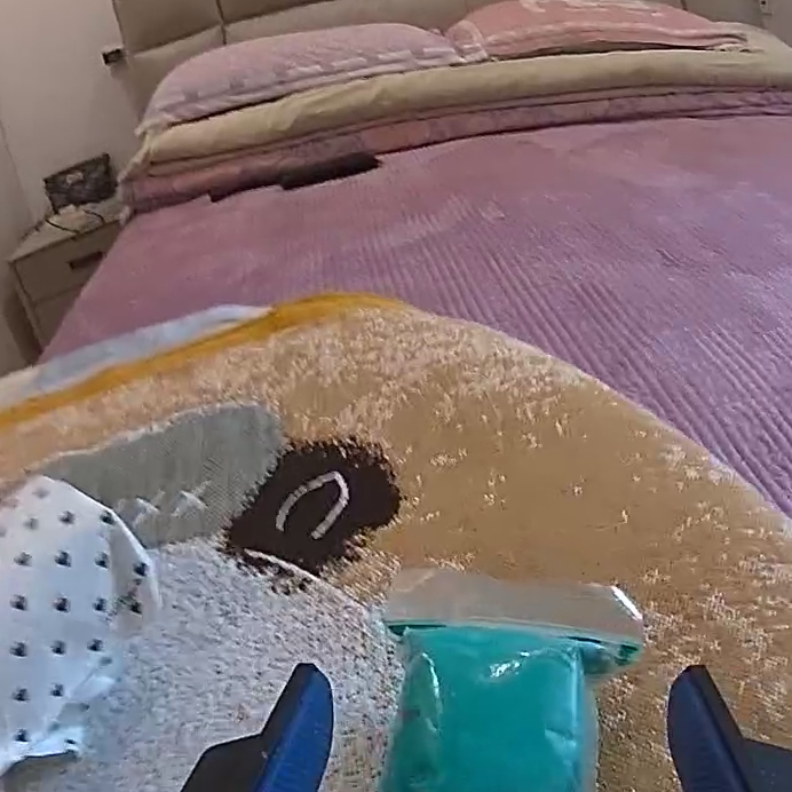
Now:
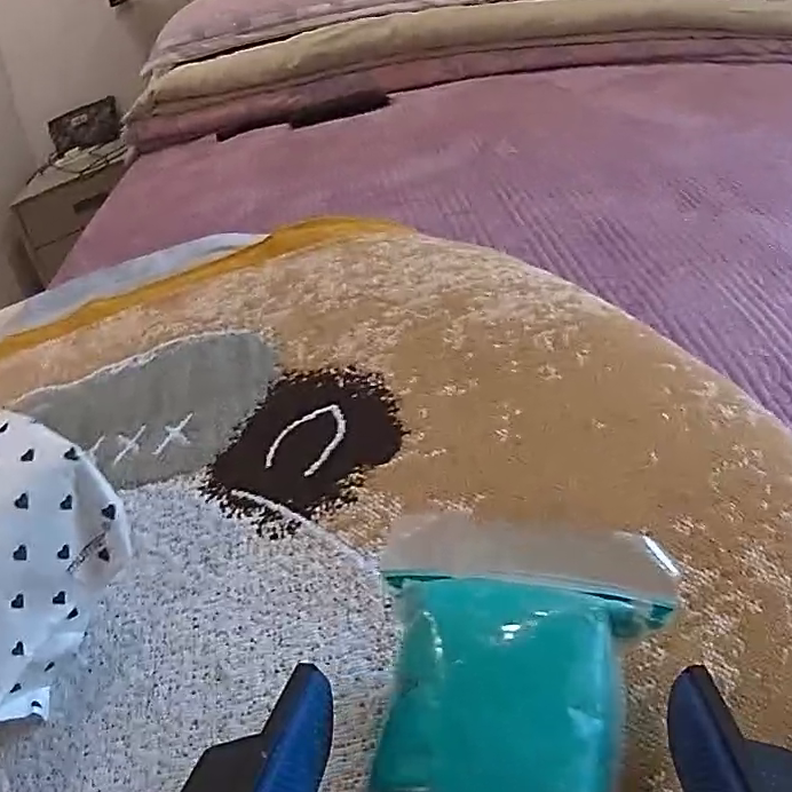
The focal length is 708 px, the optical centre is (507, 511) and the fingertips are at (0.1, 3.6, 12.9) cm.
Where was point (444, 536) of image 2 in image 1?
[439, 589]
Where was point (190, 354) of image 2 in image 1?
[202, 424]
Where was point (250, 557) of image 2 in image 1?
[265, 611]
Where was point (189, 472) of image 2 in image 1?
[206, 534]
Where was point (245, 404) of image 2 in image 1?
[256, 472]
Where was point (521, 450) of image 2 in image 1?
[506, 512]
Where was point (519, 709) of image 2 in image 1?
[505, 735]
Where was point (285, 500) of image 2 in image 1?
[296, 560]
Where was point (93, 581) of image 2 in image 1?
[125, 631]
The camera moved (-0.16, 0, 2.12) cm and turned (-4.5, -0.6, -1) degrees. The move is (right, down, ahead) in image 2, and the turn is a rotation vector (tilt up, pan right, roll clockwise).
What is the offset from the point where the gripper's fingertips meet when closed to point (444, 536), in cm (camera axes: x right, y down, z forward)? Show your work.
Match in image 1: (439, 589)
Lens distortion: small
With the camera's turn undone = (439, 589) rotated by (4.5, 0.6, 1) degrees = (446, 532)
Shift in y = 532 − 536 = -4 px, too small to triangulate
Depth ≈ 14.2 cm
Right of the camera = (x − centre x) × depth / focal length = (444 − 507) × 14.2 / 708 = -1.3 cm
Down from the camera = (y − centre y) × depth / focal length = (536 − 511) × 14.2 / 708 = 0.5 cm
From the fingertips = (right, down, depth) − fingertips = (-1.3, 0.5, 14.2) − (0.1, 3.6, 12.9) = (-1.4, -3.1, 1.3) cm
Between the fingers? no
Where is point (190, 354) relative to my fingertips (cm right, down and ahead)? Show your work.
Match in image 1: (202, 424)
Lens distortion: too large to triangulate
Depth ≈ 21.3 cm
Right of the camera ≈ -10.5 cm
Down from the camera ≈ -5.2 cm
From the fingertips = (right, down, depth) − fingertips = (-10.5, -5.2, 21.3) − (0.1, 3.6, 12.9) = (-10.6, -8.8, 8.4) cm
Between the fingers? no
